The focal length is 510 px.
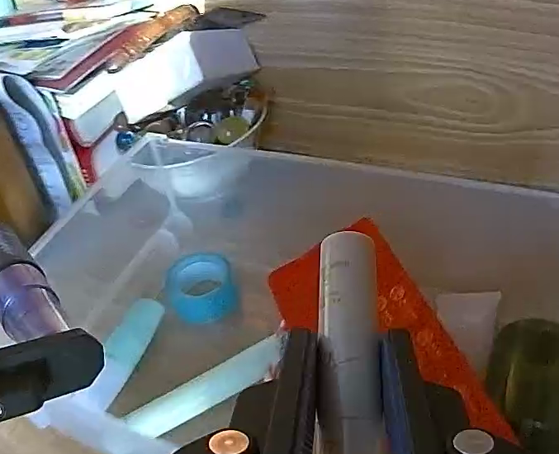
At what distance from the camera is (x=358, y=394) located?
0.10 m

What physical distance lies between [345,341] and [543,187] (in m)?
0.26

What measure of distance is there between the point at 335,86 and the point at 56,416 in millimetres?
270

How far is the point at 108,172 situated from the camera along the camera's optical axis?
0.876 feet

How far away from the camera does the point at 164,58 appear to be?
0.30m

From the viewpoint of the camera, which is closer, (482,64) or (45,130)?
(482,64)

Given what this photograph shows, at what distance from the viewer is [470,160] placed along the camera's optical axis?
32.7cm

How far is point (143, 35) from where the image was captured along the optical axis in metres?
0.30

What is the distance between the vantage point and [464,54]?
0.937 feet

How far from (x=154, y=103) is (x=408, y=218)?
0.18m

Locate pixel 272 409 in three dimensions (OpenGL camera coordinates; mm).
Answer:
(-2, -33, -89)

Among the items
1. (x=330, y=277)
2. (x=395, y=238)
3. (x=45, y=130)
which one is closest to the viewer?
(x=330, y=277)

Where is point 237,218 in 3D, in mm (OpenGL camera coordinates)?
(-25, 5, -301)

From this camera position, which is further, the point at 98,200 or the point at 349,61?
the point at 349,61

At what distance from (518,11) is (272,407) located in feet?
0.87

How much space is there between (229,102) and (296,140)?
0.07 m

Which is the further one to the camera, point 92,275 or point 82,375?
point 92,275

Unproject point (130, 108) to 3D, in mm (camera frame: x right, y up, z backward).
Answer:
(-102, 79, -330)

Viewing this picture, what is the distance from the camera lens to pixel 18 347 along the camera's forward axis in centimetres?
12.2

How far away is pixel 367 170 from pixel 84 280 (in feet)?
0.52

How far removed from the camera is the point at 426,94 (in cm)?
31.5

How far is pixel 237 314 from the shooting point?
27.8cm

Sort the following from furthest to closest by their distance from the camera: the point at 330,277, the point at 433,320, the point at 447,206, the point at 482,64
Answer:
the point at 482,64 > the point at 447,206 > the point at 433,320 > the point at 330,277
